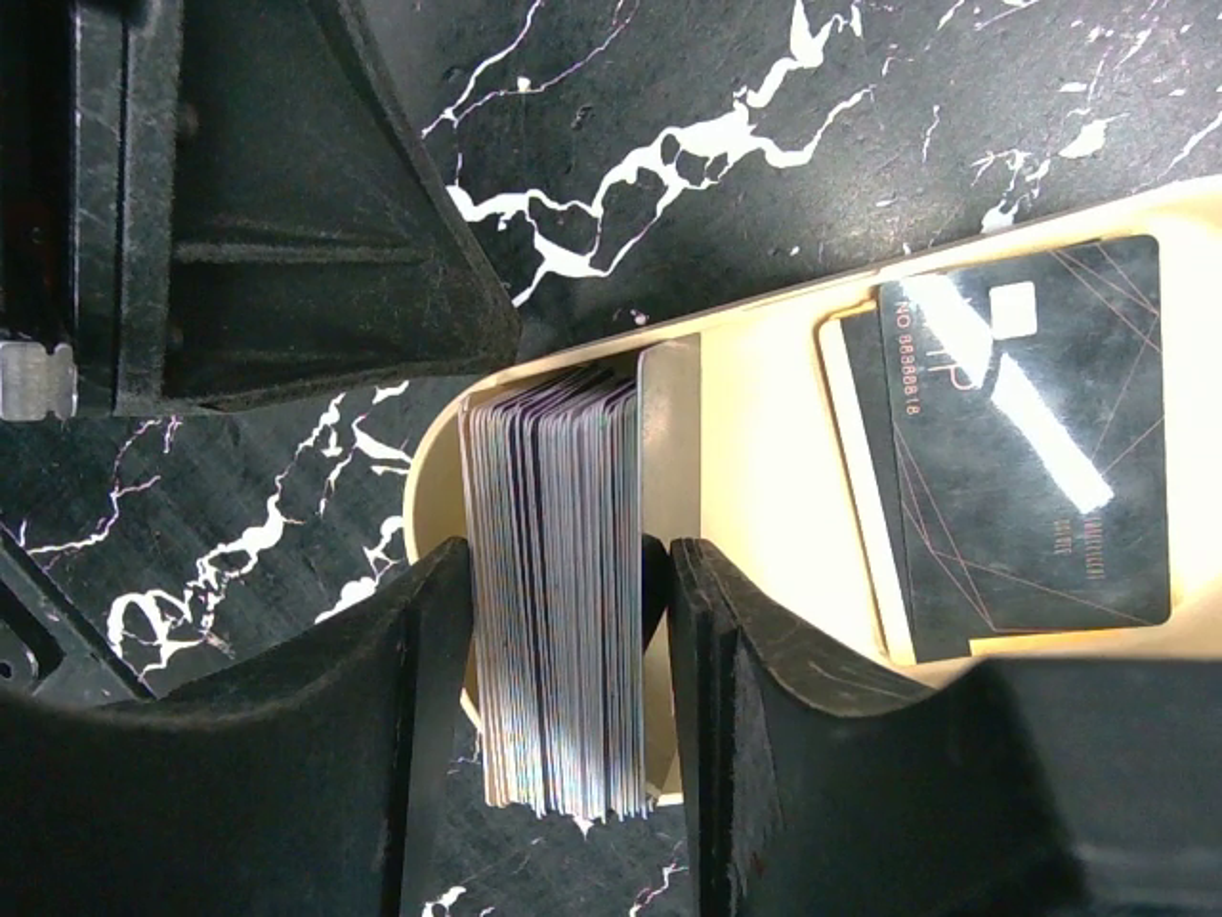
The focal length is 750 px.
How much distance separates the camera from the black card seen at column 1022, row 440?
16.2 centimetres

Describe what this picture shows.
A black gripper has its fingers on either side of a stack of thin cards in a cream-coloured tray, with a dark card lying further along the tray, all on a black marbled surface with white veins.

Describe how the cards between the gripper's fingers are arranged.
They are standing on edge, packed side by side in a stack.

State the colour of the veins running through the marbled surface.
The veins in the marbled surface are white.

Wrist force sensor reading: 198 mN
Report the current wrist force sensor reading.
198 mN

